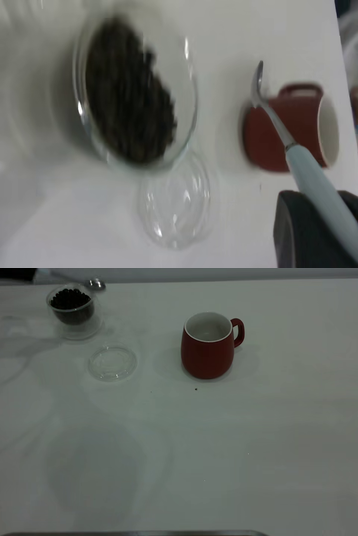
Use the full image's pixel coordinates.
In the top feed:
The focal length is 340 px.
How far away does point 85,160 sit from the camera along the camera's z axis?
9.49 inches

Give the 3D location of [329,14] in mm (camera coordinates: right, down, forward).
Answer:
(309, -261, 729)

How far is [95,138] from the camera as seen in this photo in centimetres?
16.1

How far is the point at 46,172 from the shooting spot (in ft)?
0.719

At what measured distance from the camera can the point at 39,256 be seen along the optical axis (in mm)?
214

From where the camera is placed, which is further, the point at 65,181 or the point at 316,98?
the point at 316,98

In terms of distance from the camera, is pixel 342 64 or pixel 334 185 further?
pixel 342 64

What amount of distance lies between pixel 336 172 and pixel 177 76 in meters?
0.511

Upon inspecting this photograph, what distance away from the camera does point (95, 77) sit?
0.546 feet

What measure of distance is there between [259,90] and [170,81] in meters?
0.184

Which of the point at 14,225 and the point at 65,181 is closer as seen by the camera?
the point at 14,225

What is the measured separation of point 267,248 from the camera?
0.443m

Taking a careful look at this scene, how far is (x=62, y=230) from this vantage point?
226 mm

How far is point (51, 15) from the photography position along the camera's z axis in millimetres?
227

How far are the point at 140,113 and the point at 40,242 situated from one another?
0.105 meters

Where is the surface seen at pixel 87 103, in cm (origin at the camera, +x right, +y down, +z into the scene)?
(-4.4, -1.6, 16.1)

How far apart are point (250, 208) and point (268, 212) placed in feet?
0.162
